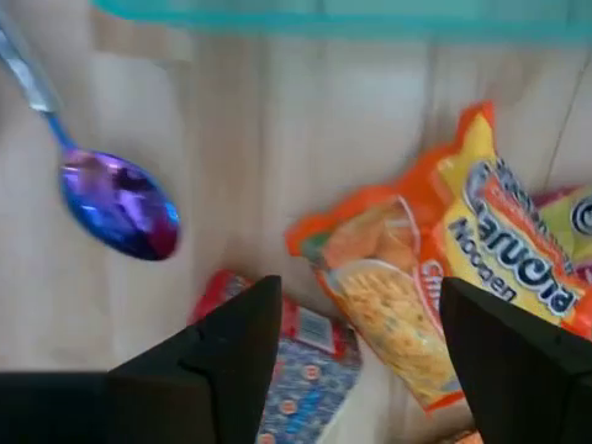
**Question:** Please tell me the depth of the small red packet @ (294, 358) as seen from the camera. Give it in cm. Number only.
**Answer:** 18.2

**Question:** distance from camera to the point at (31, 307) in cm? Number only.
**Answer:** 22.6

**Question:** How far is the point at (86, 59) from me, looking through this camera in cm? Number only.
**Answer:** 19.2

**Question:** What distance separates the point at (51, 254) from the camera in cm? Number only.
**Answer:** 21.8

**Question:** How far back from the lens is the point at (577, 125) in cm? Number only.
**Answer:** 19.6

**Question:** How much distance separates the camera from the point at (54, 159) in cm? Number only.
**Answer:** 20.5

**Question:** Give me the range from the camera to the point at (232, 230). Give it in cm. Number only.
**Answer:** 21.3

